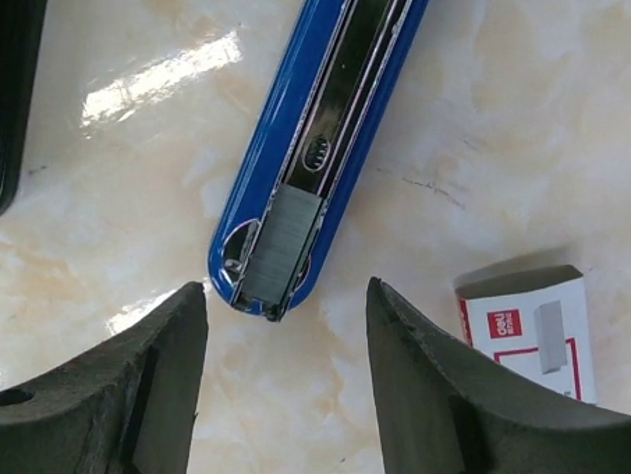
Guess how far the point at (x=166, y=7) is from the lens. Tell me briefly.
About 0.159 m.
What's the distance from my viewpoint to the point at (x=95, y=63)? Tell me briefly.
Close to 0.163 m.
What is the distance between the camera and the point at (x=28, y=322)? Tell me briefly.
Somewhere near 0.188 m.
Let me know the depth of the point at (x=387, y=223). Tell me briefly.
It's about 0.183 m away.
